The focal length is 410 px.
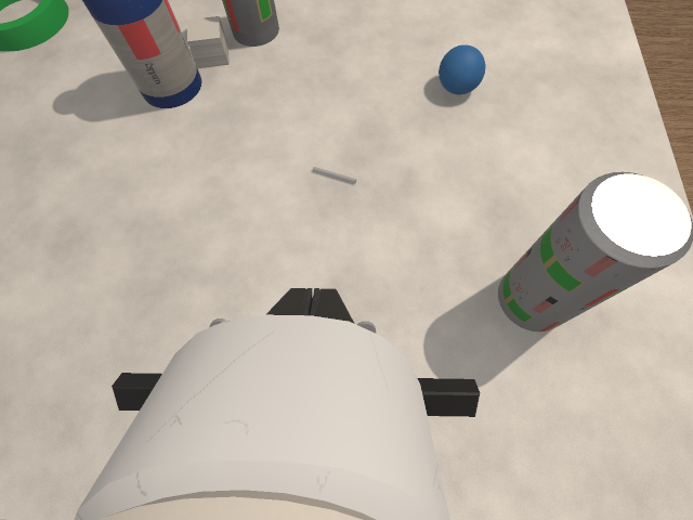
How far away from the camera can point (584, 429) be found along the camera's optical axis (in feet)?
0.915

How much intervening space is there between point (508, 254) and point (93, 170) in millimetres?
378

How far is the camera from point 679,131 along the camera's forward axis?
4.887 feet

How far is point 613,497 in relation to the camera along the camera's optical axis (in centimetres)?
26.3

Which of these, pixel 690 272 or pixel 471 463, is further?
pixel 690 272

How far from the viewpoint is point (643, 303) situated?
0.313 meters

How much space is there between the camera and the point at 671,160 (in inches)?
14.35

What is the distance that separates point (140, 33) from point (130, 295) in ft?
0.701

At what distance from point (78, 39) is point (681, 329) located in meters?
0.637

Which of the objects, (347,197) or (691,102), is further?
(691,102)

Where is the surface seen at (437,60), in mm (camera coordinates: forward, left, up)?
(421, -95, 207)

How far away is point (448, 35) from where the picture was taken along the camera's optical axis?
0.435m

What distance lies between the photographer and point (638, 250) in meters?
0.186

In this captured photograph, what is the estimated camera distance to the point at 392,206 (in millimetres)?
353

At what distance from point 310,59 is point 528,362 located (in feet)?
1.173

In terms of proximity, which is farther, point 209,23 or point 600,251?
point 209,23

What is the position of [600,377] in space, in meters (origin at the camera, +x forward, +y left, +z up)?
(0.292, -0.183, -0.085)

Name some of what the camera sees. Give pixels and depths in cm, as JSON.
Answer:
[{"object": "cube", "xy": [208, 41], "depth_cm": 39.9}, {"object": "bottle", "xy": [149, 49], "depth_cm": 34.5}, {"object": "can", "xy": [597, 250], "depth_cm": 19.4}, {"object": "ball", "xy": [461, 69], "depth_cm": 36.7}]
